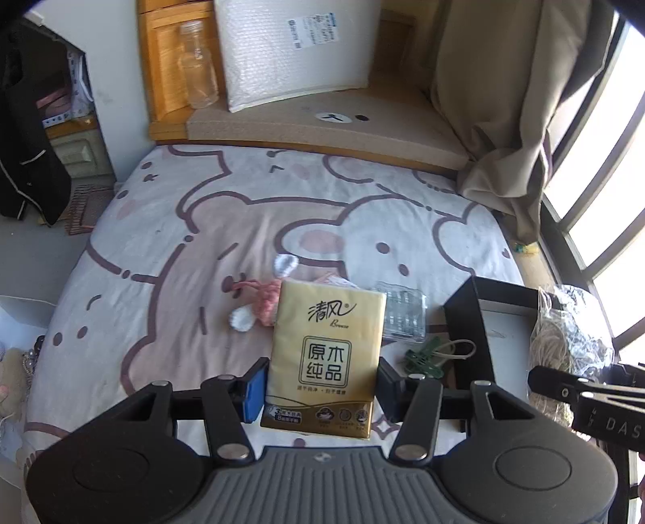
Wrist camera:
the spot at (x=476, y=205) z distance from camera:
53.2 cm
the spot at (x=420, y=129) z distance from camera:
53.2 cm
camera-to-spot at (x=175, y=94) distance:
44.5 cm
the spot at (x=309, y=124) depth (from camera):
47.1 cm
the spot at (x=255, y=370) depth value:
12.3 cm
